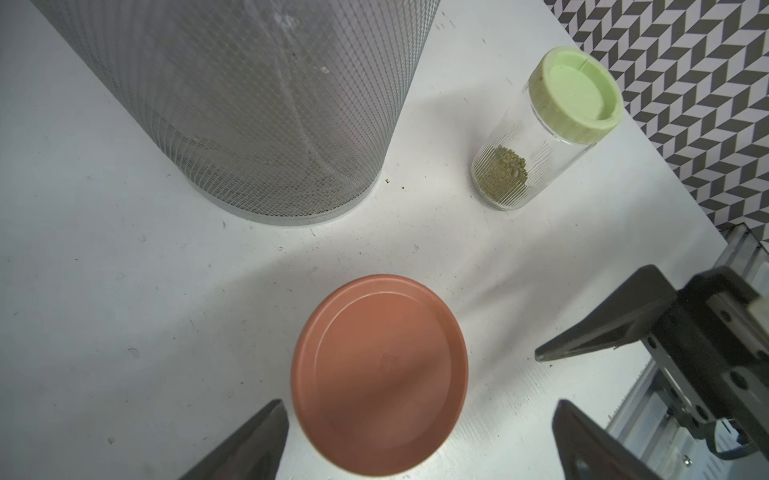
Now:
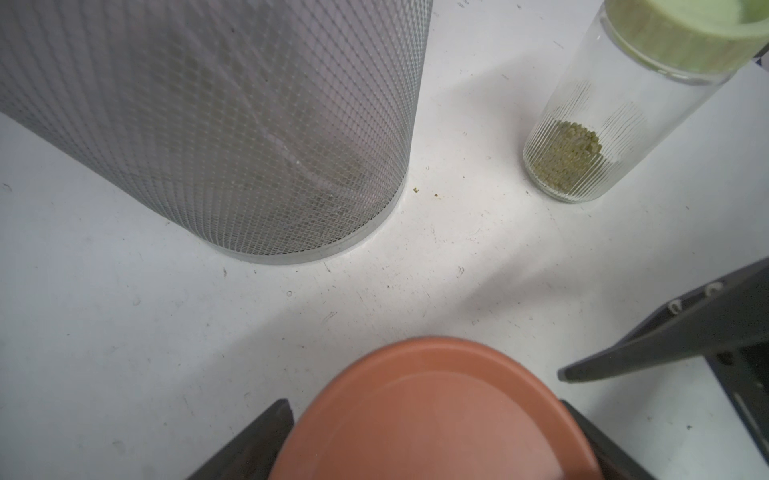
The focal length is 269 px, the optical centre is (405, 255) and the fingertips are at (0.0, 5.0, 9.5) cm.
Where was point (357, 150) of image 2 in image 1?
[355, 149]
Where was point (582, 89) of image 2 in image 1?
[517, 127]
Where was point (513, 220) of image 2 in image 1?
[458, 216]
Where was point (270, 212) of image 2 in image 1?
[287, 183]
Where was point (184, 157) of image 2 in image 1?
[238, 134]
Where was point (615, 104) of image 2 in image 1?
[538, 142]
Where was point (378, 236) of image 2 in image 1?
[355, 213]
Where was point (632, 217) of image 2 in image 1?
[540, 225]
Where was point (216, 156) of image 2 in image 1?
[262, 138]
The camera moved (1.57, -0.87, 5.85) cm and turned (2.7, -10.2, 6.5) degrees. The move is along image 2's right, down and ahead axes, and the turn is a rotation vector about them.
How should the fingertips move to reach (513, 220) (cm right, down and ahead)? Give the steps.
Same point in image 1: (458, 216)
Lens distortion: small
Without the rotation = (458, 216) rotated by (-2.7, 10.2, -6.5) degrees = (505, 218)
Parallax in x = 505 - 513 = -8 px, too small to triangulate
Depth by eye ≈ 21.6 cm
Right of the camera = (x - centre x) * depth / focal length = (513 - 405) * 21.6 / 269 = 8.7 cm
Down from the camera = (y - centre y) * depth / focal length = (220 - 255) * 21.6 / 269 = -2.8 cm
Offset = (right, down, depth) - fingertips = (8.7, -2.8, 21.6) - (0.0, 5.0, 9.5) = (8.7, -7.8, 12.1) cm
Between the fingers? no
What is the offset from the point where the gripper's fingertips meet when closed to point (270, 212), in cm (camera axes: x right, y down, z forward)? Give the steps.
Same point in image 1: (287, 183)
Lens distortion: small
Without the rotation = (287, 183) rotated by (-2.7, 10.2, -6.5) degrees = (335, 211)
Parallax in x = 335 - 270 = 65 px
Pixels from centre = 335 - 405 = -70 px
Depth = (focal length * move right - pixels from centre * move ahead) / parallax = (269 * 1.57 - (-70) * 5.85) / 65 = (422.33 - (-409.5)) / 65 = 831.83 / 65 = 12.8 cm
Right of the camera ≈ -6.5 cm
Down from the camera ≈ -1.9 cm
Offset = (right, down, depth) - fingertips = (-6.5, -1.9, 12.8) - (0.0, 5.0, 9.5) = (-6.5, -6.9, 3.3) cm
Between the fingers? no
